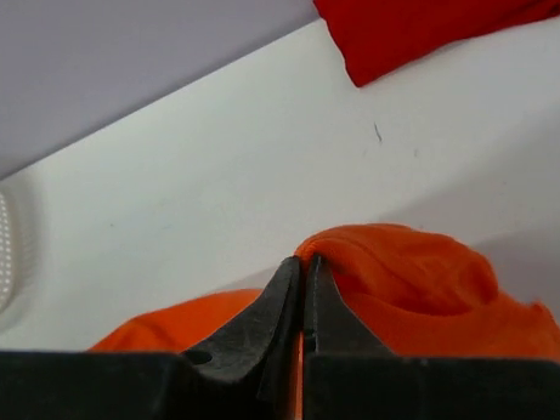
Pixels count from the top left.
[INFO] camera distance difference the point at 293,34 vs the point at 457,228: 0.135 m.
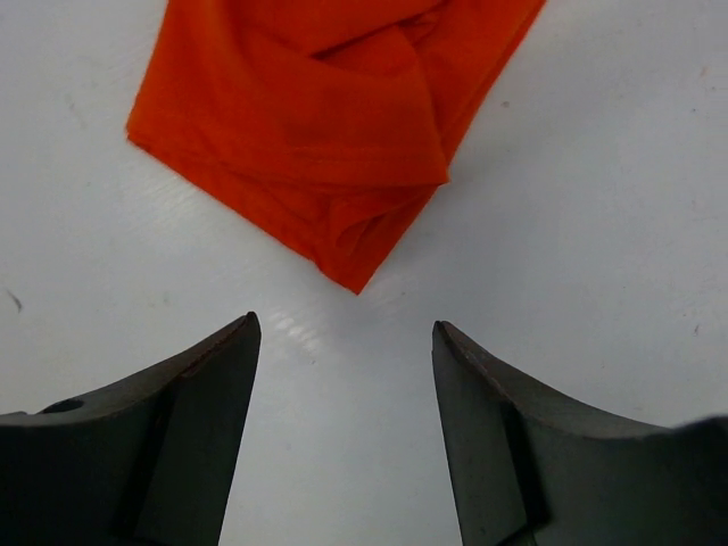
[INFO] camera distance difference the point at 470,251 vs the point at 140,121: 0.043 m.
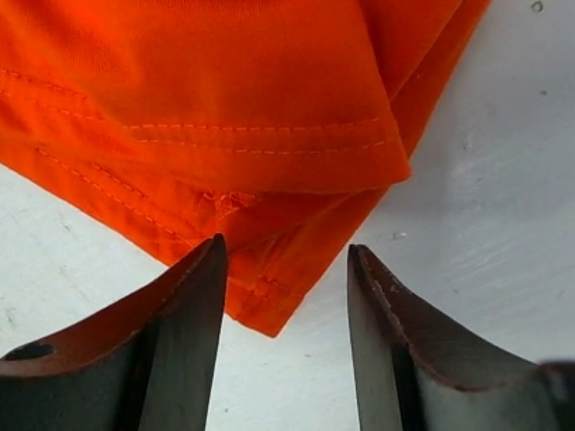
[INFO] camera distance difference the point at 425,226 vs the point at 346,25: 0.047 m.
